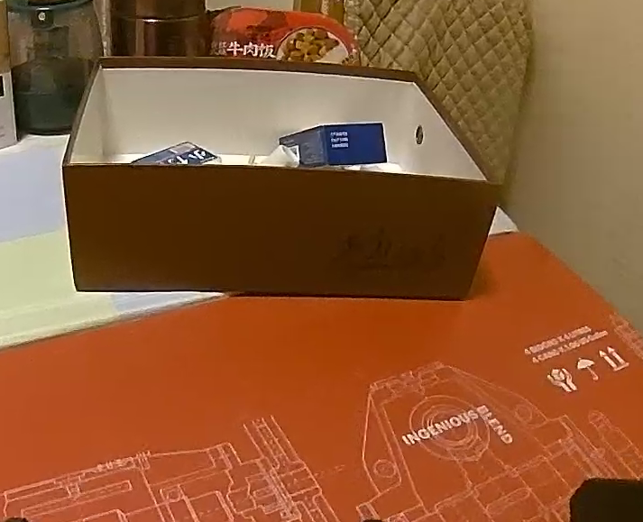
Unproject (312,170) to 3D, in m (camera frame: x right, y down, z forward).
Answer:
(-0.006, -0.067, 0.497)

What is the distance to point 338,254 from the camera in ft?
1.797

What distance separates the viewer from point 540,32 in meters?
1.183

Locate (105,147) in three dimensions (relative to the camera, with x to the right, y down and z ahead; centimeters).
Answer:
(-23.4, -13.1, 71.4)

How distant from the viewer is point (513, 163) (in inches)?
51.85

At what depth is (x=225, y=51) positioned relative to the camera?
2.741 feet

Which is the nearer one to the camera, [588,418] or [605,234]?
[588,418]

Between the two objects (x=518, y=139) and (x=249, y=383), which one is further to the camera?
(x=518, y=139)

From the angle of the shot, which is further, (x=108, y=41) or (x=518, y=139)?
(x=518, y=139)

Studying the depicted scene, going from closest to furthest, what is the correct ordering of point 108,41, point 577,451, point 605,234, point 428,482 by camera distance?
1. point 428,482
2. point 577,451
3. point 108,41
4. point 605,234

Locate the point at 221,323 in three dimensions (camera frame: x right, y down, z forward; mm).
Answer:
(-79, 49, 527)

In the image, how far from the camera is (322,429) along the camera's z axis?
454mm

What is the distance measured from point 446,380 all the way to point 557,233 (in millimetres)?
847

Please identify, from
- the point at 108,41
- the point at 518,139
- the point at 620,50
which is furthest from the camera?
the point at 518,139

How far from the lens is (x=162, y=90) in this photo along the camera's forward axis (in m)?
0.687

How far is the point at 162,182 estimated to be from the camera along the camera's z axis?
481 millimetres

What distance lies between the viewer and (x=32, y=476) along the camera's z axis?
14.86 inches

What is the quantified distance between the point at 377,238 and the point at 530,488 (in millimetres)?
228

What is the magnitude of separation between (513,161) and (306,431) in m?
1.009

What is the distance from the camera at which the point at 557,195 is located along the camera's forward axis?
49.09 inches

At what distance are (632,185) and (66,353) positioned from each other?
3.271 feet

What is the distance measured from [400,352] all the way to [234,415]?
0.494 ft

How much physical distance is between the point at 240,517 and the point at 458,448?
167mm
